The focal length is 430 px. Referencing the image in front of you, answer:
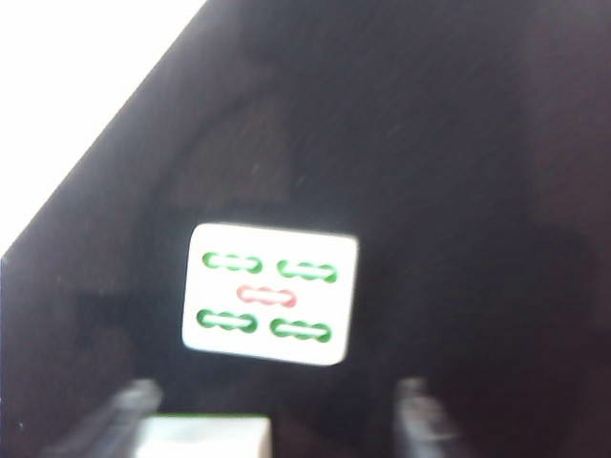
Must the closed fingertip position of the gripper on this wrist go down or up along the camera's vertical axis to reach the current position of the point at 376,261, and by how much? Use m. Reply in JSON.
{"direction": "up", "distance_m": 0.028}

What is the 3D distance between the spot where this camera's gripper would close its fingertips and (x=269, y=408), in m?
0.047

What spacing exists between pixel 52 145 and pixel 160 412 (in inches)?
3.76

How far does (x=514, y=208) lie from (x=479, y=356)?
4.5 centimetres

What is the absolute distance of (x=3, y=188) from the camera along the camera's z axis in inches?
5.83

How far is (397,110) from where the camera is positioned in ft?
0.423

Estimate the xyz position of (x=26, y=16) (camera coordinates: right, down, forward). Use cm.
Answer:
(-9.6, -7.1, 14.4)

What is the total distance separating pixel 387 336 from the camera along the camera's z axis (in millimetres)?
133

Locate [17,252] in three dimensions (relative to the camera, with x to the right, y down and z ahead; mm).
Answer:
(-100, 8, 147)

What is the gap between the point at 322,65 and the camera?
13.1cm

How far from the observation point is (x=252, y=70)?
134 millimetres

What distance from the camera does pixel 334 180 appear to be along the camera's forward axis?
0.132 metres

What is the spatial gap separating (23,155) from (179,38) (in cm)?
6.6

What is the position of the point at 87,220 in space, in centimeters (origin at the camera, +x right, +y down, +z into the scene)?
(-7.4, -0.3, 14.3)

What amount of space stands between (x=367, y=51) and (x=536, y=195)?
65mm

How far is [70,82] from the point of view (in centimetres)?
14.3

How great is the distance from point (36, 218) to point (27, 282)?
0.022 meters

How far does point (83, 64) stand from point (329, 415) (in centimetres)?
13.8

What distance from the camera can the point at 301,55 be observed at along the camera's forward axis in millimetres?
132

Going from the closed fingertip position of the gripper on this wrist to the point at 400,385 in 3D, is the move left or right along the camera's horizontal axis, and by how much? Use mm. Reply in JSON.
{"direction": "right", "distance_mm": 36}

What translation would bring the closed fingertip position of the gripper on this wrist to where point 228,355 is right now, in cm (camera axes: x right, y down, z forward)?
(-1.8, 0.2, 4.4)

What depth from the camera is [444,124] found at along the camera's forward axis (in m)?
0.128
